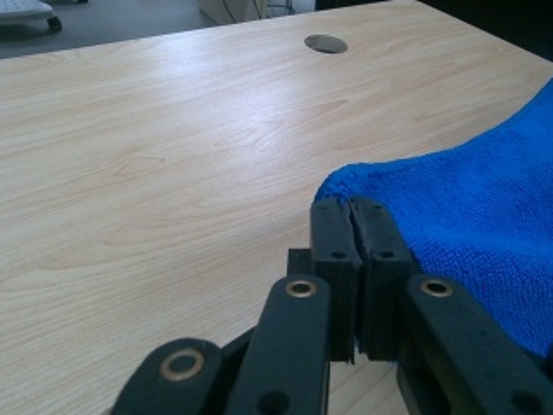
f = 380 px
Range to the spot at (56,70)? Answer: I'd say 33.2 centimetres.
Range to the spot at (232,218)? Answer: I'd say 23.0 centimetres.
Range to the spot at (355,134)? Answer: I'd say 30.1 centimetres.
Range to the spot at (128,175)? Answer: I'd say 24.9 centimetres.
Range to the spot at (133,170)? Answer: I'd say 25.3 centimetres.
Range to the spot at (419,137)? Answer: I'd say 30.6 centimetres.
